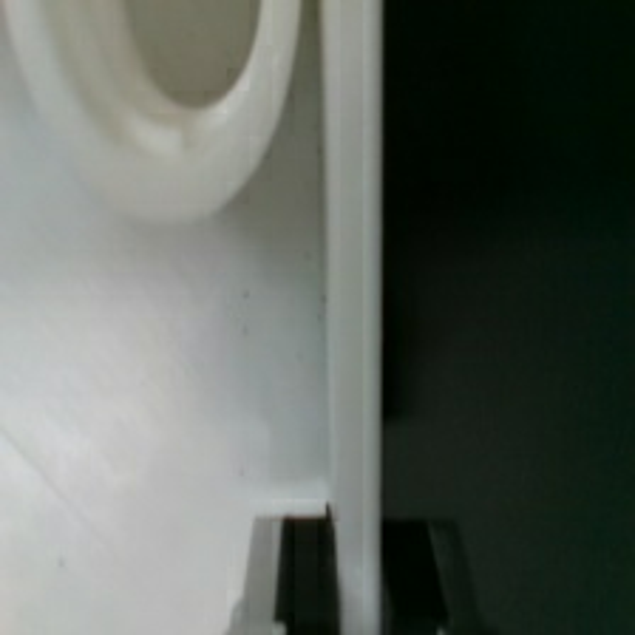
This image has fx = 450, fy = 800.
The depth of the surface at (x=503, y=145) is 95 mm.
